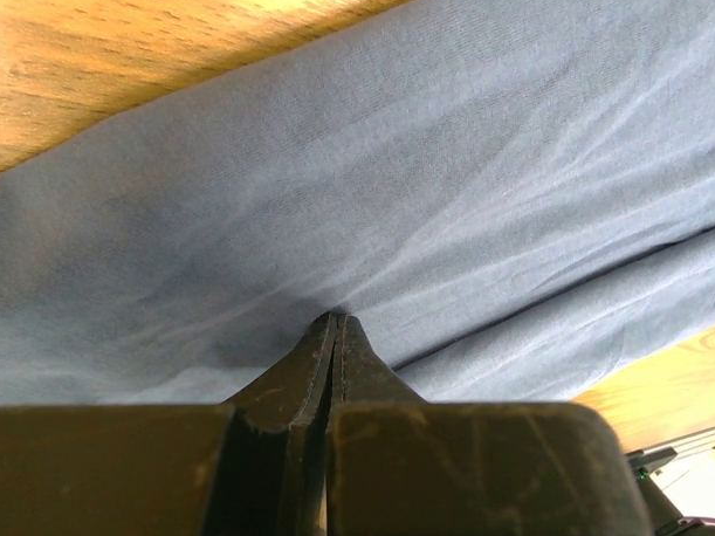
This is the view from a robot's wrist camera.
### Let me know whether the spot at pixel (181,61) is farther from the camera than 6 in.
no

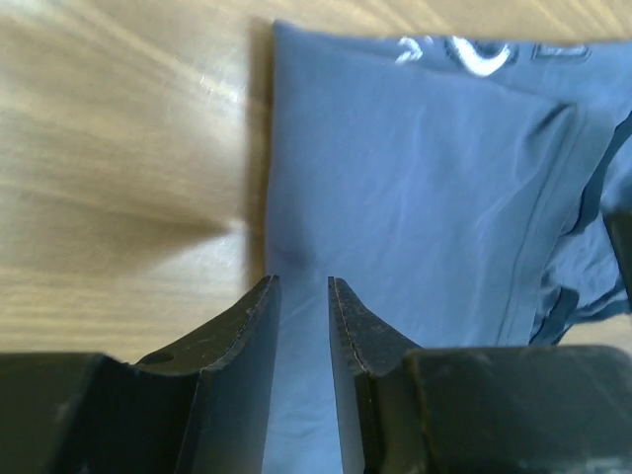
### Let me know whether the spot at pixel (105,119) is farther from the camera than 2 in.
yes

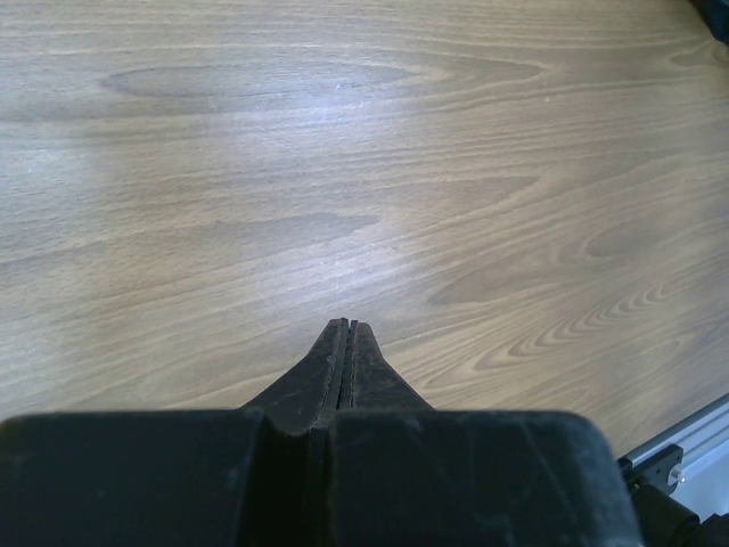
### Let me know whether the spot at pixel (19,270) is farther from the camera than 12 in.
no

